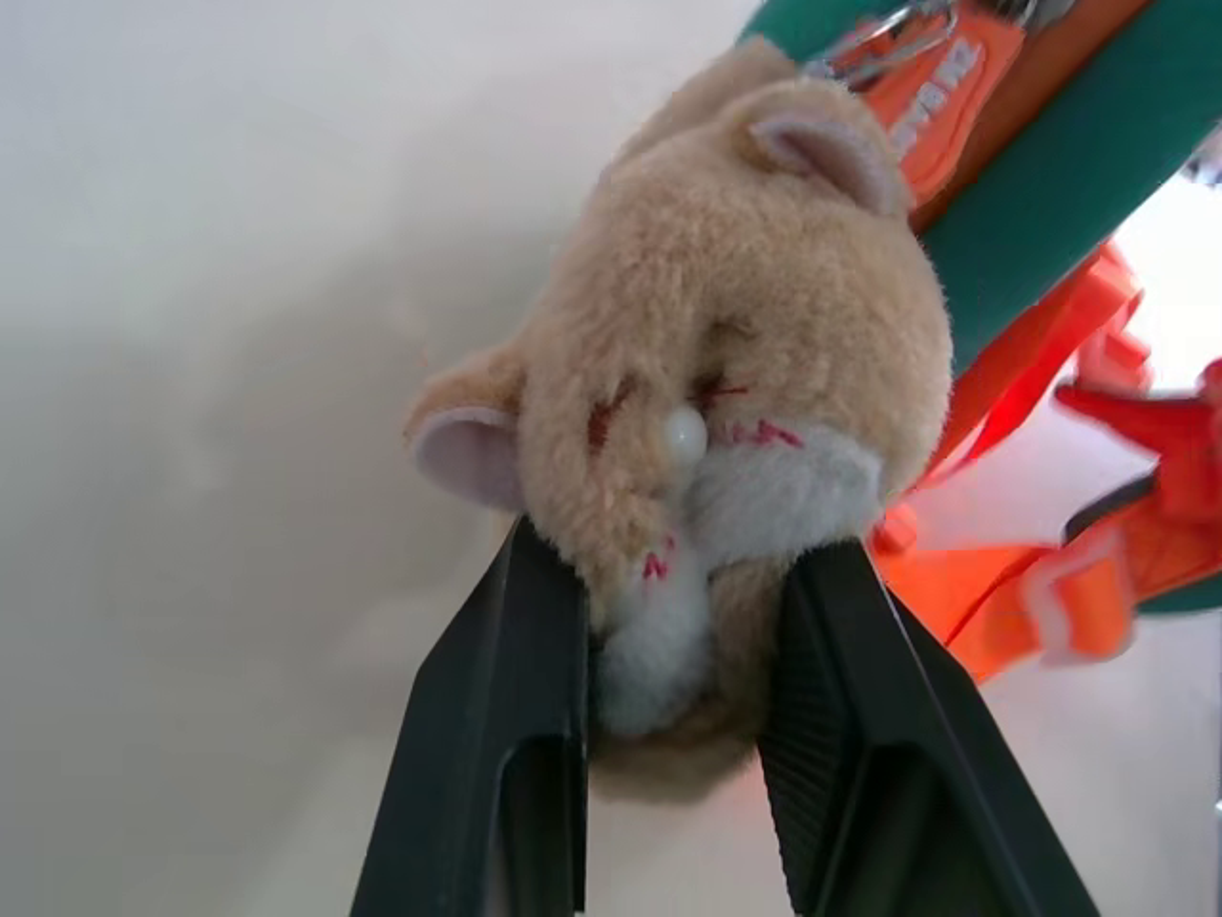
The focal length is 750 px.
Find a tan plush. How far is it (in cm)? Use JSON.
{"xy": [718, 390], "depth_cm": 7.3}
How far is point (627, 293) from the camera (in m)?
0.072
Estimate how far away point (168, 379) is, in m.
0.206
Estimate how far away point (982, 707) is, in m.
0.063
